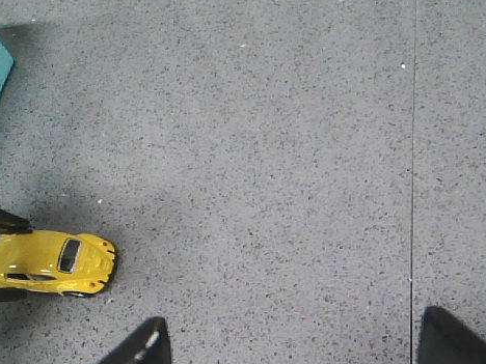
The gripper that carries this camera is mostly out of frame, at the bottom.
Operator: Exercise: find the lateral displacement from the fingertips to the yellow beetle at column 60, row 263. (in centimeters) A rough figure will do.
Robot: left 17 cm
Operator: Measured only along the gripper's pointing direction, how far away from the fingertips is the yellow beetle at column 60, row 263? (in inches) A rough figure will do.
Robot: ~9 in
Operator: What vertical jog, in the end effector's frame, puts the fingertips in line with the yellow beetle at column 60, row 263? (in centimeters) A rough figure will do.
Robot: down 9 cm
